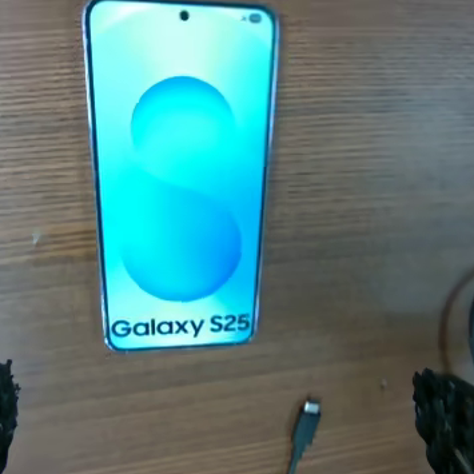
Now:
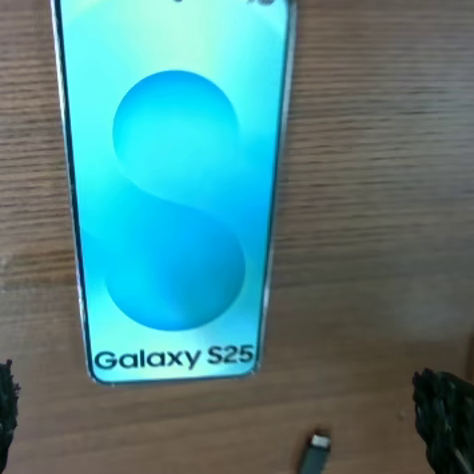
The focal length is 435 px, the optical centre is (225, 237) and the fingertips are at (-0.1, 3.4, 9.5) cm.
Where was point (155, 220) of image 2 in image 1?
[166, 203]
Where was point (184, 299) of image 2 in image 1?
[191, 273]
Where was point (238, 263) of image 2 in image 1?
[236, 241]
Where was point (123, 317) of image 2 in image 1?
[137, 289]
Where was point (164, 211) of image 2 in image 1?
[174, 195]
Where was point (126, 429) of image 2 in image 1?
[137, 395]
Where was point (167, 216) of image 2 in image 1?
[176, 199]
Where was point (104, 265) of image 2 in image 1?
[122, 242]
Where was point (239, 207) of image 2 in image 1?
[236, 192]
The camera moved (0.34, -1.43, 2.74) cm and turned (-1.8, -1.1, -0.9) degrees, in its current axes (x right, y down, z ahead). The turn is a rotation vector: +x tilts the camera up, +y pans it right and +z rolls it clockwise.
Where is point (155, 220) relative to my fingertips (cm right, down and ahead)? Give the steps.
In image 1: (166, 203)
Lens distortion: small
With the camera's turn undone = (166, 203) rotated by (1.8, 1.1, 0.9) degrees = (175, 188)
Disparity in y = 188 - 220 = -32 px
Pixels from centre = 188 - 237 = -49 px
Depth = (focal length · move down - pixels from centre · move ahead) / disparity = (435 · (-1.43) - (-49) · 2.74) / (-32) = (-622.05 - (-134.26)) / (-32) = -487.79 / (-32) = 15.2 cm
Right of the camera = (x - centre x) · depth / focal length = (155 - 225) · 15.2 / 435 = -2.4 cm
Down from the camera = (y - centre y) · depth / focal length = (220 - 237) · 15.2 / 435 = -0.6 cm
Offset = (right, down, depth) - fingertips = (-2.4, -0.6, 15.2) - (-0.1, 3.4, 9.5) = (-2.3, -4.0, 5.7) cm
Is that point where the fingertips would close? no
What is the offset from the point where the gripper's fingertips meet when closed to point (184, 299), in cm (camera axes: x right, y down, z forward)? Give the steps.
In image 1: (191, 273)
Lens distortion: small
With the camera's turn undone = (191, 273) rotated by (1.8, 1.1, 0.9) degrees = (199, 259)
Disparity in y = 259 - 299 = -40 px
Pixels from centre = 259 - 237 = 22 px
Depth = (focal length · move down - pixels from centre · move ahead) / disparity = (435 · (-1.43) - 22 · 2.74) / (-40) = (-622.05 - 60.28) / (-40) = -682.33 / (-40) = 17.1 cm
Right of the camera = (x - centre x) · depth / focal length = (184 - 225) · 17.1 / 435 = -1.6 cm
Down from the camera = (y - centre y) · depth / focal length = (299 - 237) · 17.1 / 435 = 2.4 cm
Offset = (right, down, depth) - fingertips = (-1.6, 2.4, 17.1) - (-0.1, 3.4, 9.5) = (-1.5, -1.0, 7.6) cm
Is that point where the fingertips would close? no
